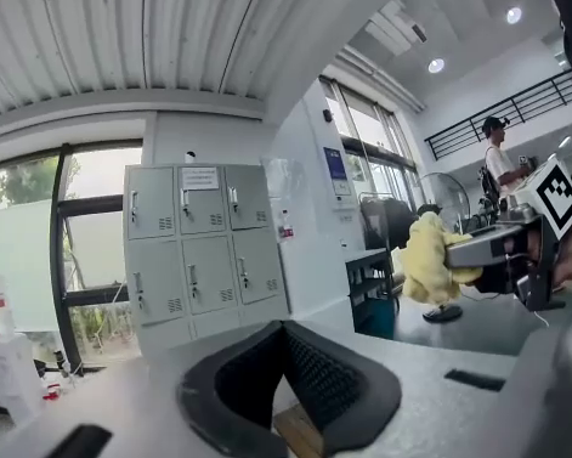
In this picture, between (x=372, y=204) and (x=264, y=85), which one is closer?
(x=264, y=85)

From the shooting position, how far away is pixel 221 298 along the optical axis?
984 millimetres

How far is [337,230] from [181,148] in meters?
1.83

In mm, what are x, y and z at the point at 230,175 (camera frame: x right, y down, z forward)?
(-368, -356, 1158)

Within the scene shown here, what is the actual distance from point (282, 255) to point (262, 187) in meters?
0.49

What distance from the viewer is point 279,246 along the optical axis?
4.078 feet

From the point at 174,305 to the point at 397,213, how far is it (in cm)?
270.9

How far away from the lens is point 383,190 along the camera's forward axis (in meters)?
3.33

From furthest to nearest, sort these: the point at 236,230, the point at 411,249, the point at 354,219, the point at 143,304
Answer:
the point at 354,219
the point at 236,230
the point at 143,304
the point at 411,249

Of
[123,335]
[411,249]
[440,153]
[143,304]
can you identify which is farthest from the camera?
[440,153]

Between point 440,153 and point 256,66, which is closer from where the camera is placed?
point 256,66

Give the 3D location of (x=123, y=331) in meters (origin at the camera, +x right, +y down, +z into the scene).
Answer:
(-1.630, 1.030, 1.314)

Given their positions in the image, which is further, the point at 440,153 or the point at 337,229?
the point at 440,153

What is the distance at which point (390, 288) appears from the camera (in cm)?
180.3

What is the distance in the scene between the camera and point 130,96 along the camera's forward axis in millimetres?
1153

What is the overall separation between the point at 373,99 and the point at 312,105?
3.26m

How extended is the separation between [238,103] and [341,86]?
11.195ft

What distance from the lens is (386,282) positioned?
1.84 meters

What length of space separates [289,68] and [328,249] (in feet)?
5.40

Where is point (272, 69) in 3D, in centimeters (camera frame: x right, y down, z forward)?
(-11.7, -158.6, 149.3)

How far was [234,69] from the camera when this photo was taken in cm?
140.0

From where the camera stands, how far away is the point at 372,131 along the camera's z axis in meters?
3.74

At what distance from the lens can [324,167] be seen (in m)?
2.22
